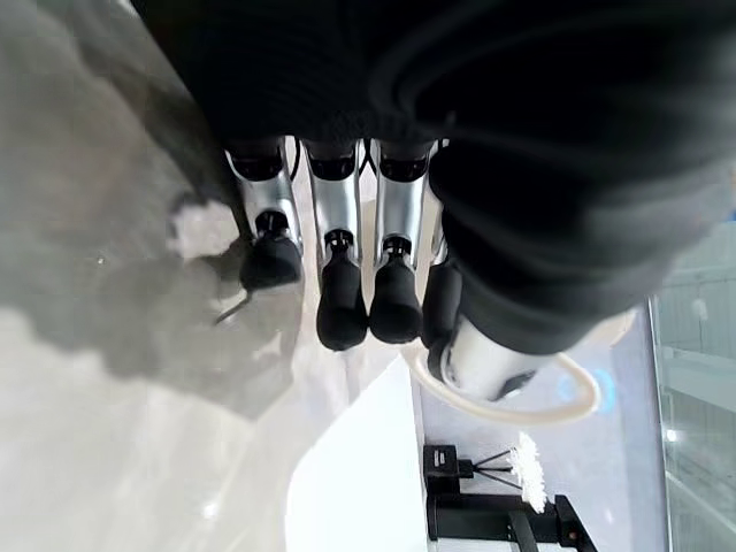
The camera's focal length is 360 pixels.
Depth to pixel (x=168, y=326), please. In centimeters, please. approximately 10.0 cm
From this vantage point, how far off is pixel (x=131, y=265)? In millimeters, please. approximately 93 mm
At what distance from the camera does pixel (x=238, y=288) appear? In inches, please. approximately 4.9 in
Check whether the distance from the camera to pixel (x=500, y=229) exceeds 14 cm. no
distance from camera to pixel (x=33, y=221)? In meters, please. approximately 0.076 m
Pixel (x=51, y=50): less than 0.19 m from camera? yes
